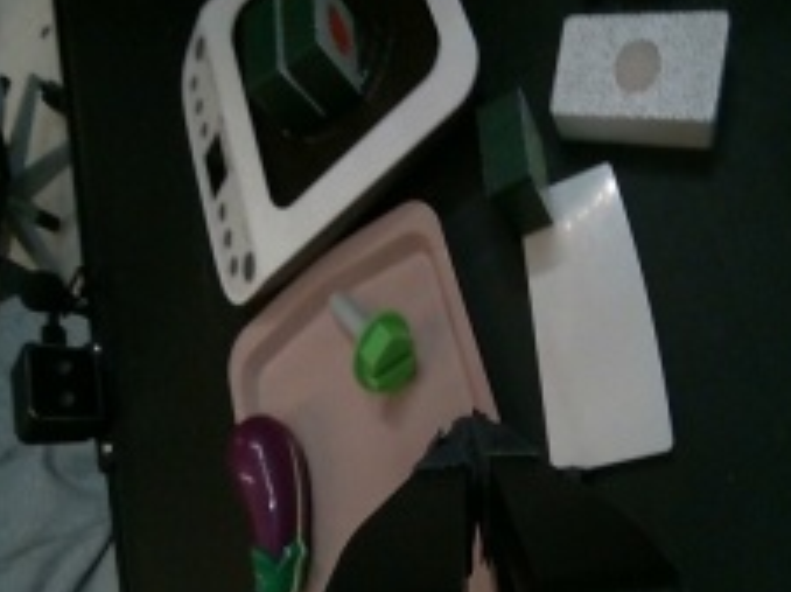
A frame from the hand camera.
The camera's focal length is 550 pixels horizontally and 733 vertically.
Edge to edge, how wide is the flat white cleaver at [596, 310]?
(1) 5.2 centimetres (2) 10.1 centimetres
1

